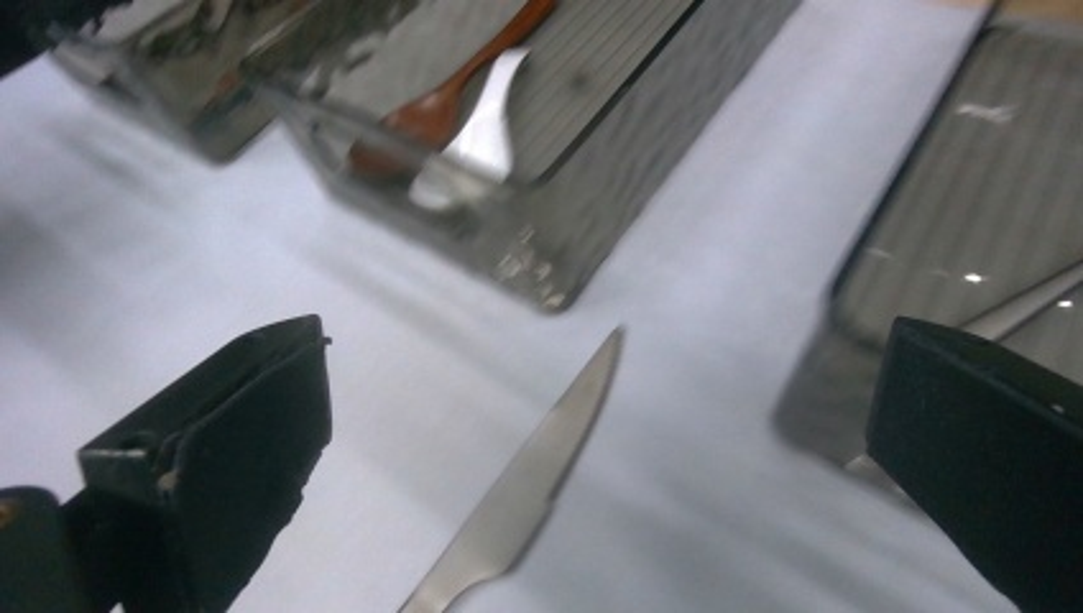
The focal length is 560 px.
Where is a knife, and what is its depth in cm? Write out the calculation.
Pixel: (524, 491)
Edge pixels: (506, 465), (553, 500)
Span in pixels = sqrt((553 - 506)^2 + (500 - 465)^2) = 59 px
True span: about 2.0 cm
Distance from the camera = focal length * true span / span in pixels = 560 * 2.0 / 59 = 19.0 cm
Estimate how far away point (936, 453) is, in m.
0.07
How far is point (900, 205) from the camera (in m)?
0.23
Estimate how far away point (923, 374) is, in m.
0.08
